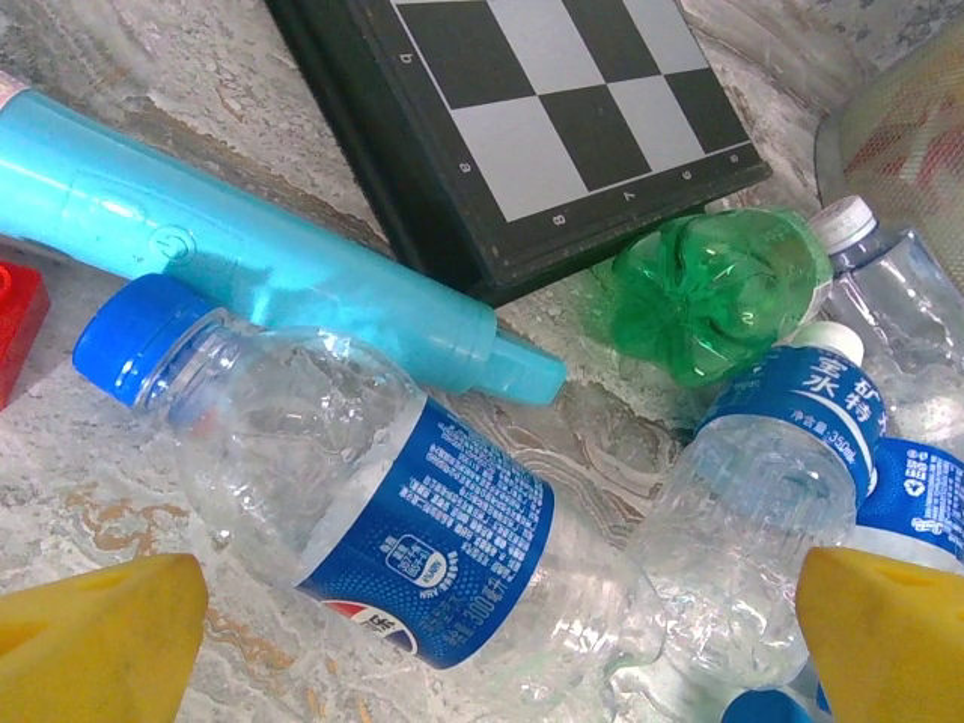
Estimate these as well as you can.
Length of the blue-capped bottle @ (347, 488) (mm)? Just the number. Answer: 140
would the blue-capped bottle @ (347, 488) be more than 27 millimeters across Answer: Yes.
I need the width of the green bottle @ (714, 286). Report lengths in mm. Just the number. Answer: 58
